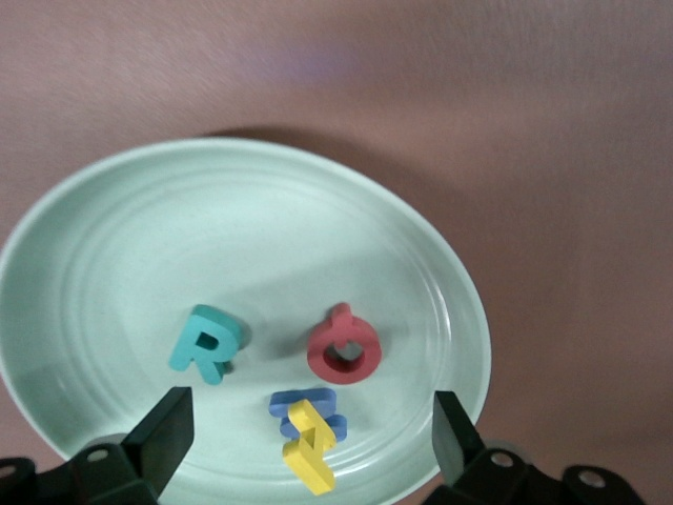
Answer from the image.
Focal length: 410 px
Seen from the camera, point <183, 25> lies at a depth of 0.134 m.
As far as I can tell, point <419, 238> is 0.143 m from the camera.
Seen from the camera, point <78, 430> lies at a depth of 0.191 m.
The vector from point <78, 430> to point <183, 25> has a length of 0.183 m.
From the viewpoint of this photo, point <413, 281> is 0.165 m away.
From the lens, point <334, 417> is about 0.202 m away.
